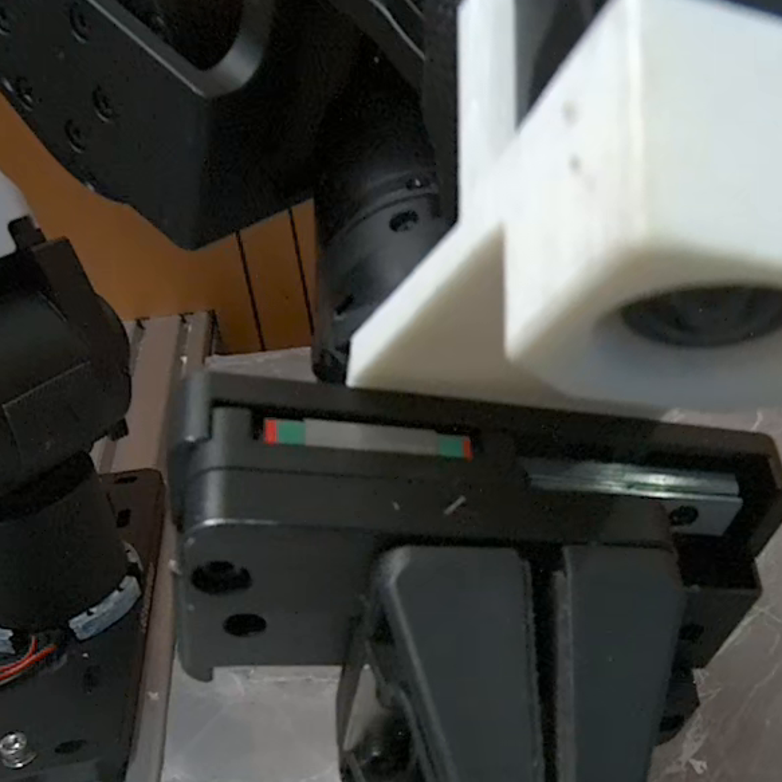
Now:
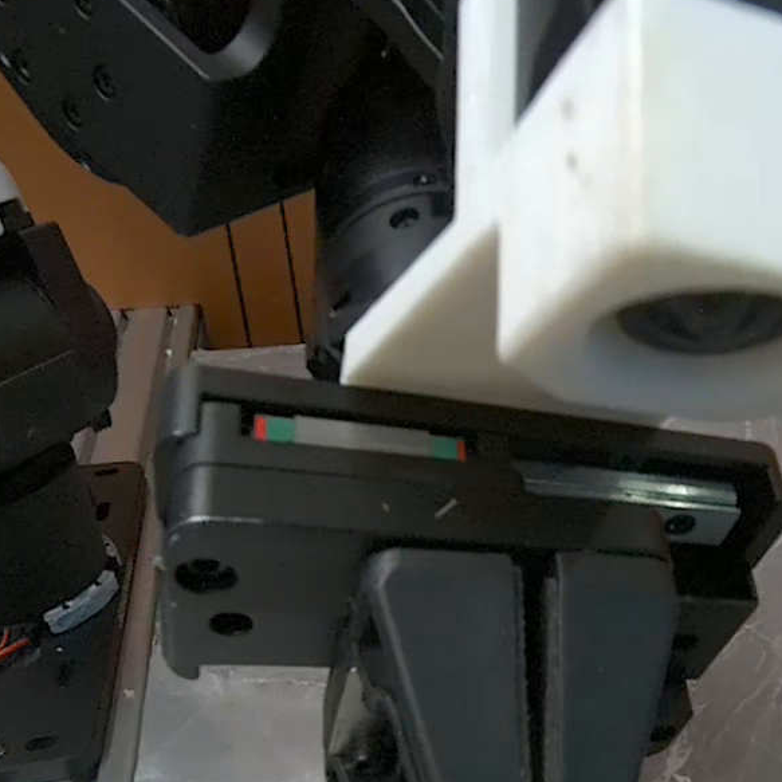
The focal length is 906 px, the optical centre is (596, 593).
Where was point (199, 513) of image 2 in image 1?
[213, 516]
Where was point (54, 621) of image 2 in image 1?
[79, 628]
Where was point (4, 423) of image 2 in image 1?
[22, 436]
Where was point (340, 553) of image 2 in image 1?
[351, 552]
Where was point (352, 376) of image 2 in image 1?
[358, 378]
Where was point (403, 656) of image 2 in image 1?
[416, 651]
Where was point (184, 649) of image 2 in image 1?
[200, 651]
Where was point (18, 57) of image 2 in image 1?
[17, 78]
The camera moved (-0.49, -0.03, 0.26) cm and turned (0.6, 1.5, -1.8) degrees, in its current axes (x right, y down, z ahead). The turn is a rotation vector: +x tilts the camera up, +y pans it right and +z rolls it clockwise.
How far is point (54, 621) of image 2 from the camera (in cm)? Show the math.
Same point in image 1: (79, 628)
Lens distortion: small
Without the rotation = (79, 628) rotated by (-0.6, -1.5, 1.8) degrees = (46, 621)
Disparity in x = 46 - 54 = -8 px, too small to triangulate
Estimated depth ≈ 36.7 cm
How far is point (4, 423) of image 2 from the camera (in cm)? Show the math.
Same point in image 1: (22, 436)
Lens distortion: small, but non-square pixels can throw off triangulation
Estimated depth ≈ 30.6 cm
